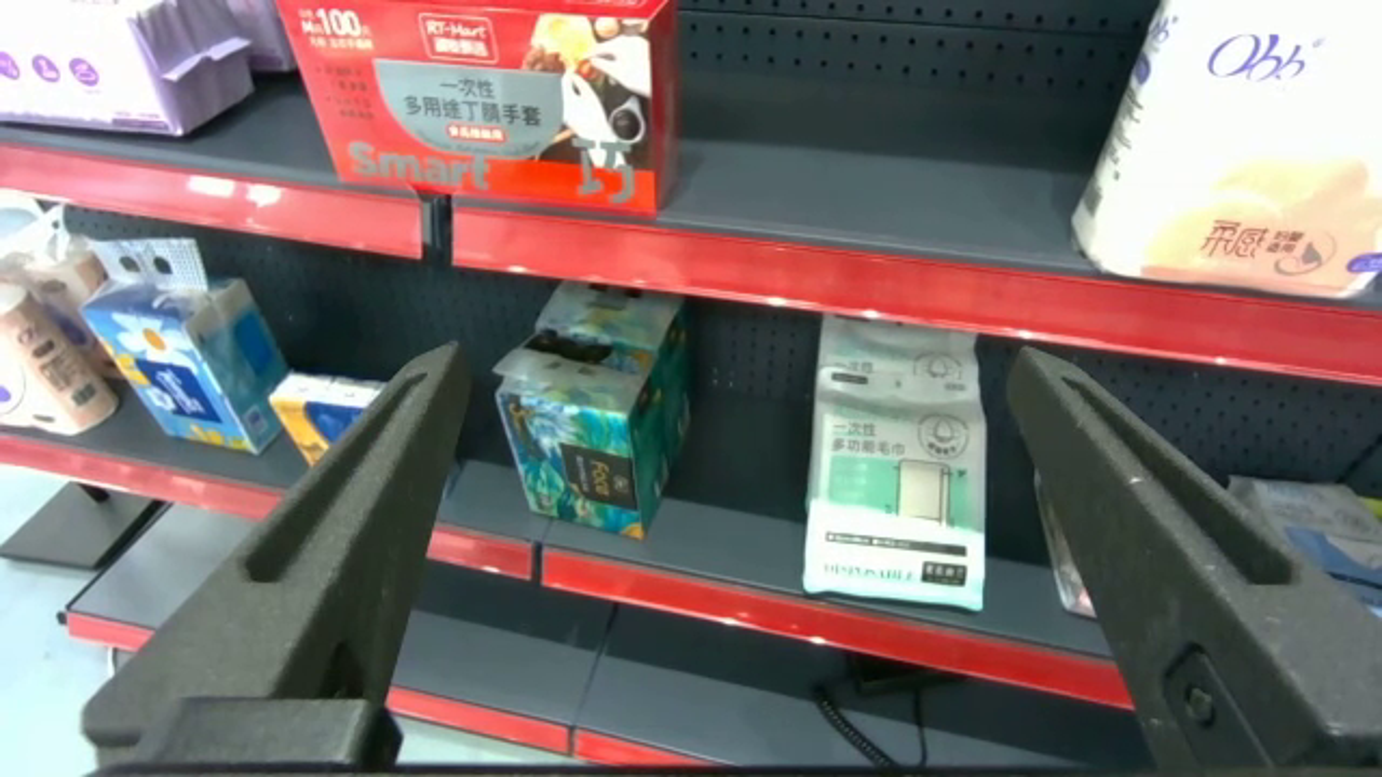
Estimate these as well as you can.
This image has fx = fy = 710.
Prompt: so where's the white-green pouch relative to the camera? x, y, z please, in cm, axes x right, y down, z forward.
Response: [19.5, 9.2, 68.0]

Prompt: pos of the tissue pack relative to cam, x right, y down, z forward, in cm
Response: [-40.5, -23.6, 49.1]

